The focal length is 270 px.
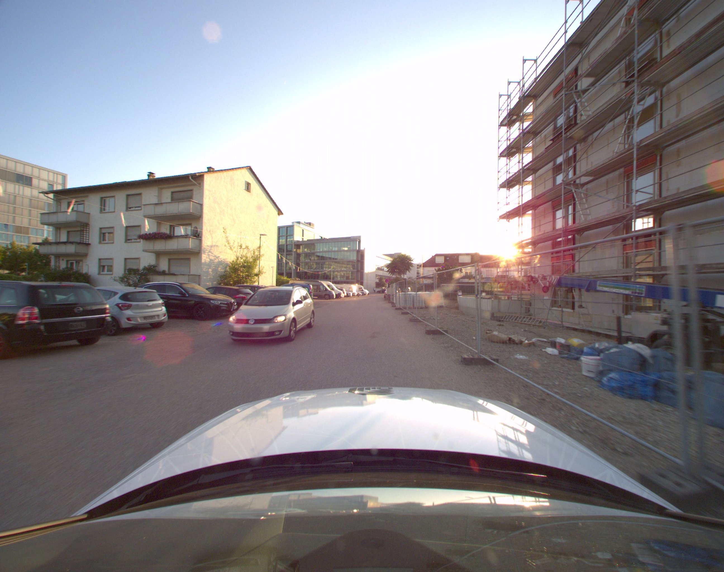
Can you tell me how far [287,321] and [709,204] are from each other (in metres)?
12.4

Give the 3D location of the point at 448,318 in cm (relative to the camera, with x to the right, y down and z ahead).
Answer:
(397, 165, 1323)

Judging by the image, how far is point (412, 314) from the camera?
14456mm

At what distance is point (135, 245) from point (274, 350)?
24675 mm

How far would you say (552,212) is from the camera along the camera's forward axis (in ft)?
46.7

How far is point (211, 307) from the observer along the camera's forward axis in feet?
37.9

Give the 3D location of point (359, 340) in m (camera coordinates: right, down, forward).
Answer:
(-0.23, 1.60, 7.81)

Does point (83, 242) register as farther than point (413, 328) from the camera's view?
Yes

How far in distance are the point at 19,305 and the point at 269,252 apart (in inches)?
951

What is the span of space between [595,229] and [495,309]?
6412 mm

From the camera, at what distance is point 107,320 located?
680 cm

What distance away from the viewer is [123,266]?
2349 centimetres

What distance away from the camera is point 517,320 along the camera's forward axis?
45.6ft

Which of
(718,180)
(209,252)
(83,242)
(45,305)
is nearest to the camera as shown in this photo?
(45,305)

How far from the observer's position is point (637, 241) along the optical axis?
9.70 m

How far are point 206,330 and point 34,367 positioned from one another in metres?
4.62

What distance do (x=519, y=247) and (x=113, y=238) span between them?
116ft

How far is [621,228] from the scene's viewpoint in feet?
33.8

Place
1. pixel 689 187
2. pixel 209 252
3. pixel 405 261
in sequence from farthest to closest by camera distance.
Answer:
pixel 405 261 → pixel 209 252 → pixel 689 187

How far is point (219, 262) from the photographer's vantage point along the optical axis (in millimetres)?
22772

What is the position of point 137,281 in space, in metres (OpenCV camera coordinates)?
(-19.41, -0.25, 22.92)

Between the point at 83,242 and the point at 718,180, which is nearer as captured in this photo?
the point at 718,180
